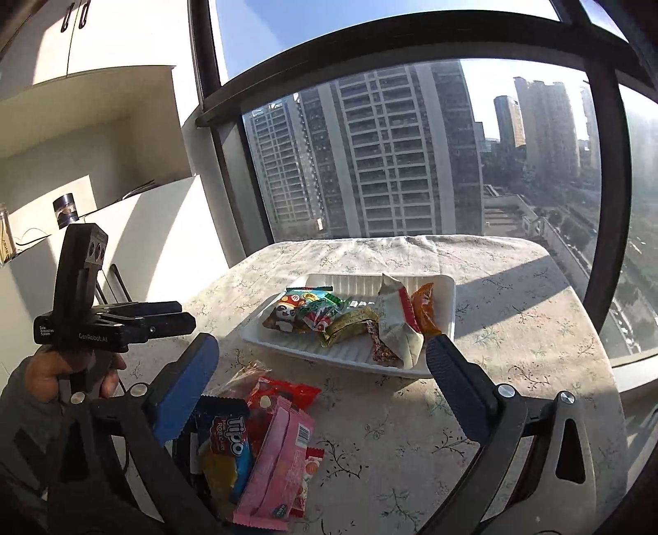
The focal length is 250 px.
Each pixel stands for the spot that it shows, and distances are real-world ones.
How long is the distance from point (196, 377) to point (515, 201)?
2.041 feet

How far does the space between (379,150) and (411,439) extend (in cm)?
57.2

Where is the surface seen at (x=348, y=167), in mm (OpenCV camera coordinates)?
(68, -250, 608)

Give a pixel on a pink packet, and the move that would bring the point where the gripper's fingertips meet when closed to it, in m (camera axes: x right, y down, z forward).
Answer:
[280, 453], offset (-0.031, 0.096, 0.016)

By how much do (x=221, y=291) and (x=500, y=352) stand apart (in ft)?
1.66

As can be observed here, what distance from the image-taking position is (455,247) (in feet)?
1.54

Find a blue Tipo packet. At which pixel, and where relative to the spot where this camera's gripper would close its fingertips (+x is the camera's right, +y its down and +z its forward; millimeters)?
(224,436), offset (-67, 79, 7)

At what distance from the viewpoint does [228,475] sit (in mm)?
118

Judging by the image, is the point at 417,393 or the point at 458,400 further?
the point at 417,393

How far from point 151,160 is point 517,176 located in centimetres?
105.4

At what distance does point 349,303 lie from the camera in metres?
0.38

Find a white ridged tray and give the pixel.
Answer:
[280,346]

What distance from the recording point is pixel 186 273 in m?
0.62

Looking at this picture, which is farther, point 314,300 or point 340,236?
point 340,236

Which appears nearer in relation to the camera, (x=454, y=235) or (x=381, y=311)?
(x=381, y=311)

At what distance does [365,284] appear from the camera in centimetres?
39.5

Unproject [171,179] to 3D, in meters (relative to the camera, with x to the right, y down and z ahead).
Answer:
(-0.468, -0.272, 0.665)

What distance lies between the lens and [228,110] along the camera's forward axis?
1.881 ft

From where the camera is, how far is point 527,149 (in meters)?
0.37

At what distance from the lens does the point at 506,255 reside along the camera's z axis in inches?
15.49
